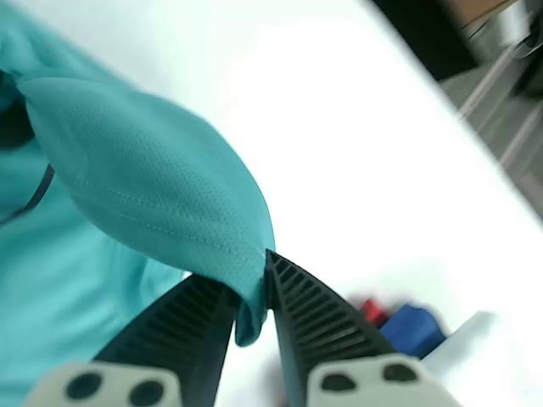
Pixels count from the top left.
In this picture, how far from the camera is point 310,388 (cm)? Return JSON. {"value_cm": 7.3}
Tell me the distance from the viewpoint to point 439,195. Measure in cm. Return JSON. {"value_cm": 30.8}
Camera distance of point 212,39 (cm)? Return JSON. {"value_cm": 25.2}
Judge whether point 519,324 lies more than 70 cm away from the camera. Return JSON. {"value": false}
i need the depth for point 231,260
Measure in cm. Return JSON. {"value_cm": 11.6}
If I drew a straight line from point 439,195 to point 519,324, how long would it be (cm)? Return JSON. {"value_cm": 13.6}
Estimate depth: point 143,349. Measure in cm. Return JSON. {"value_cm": 8.5}
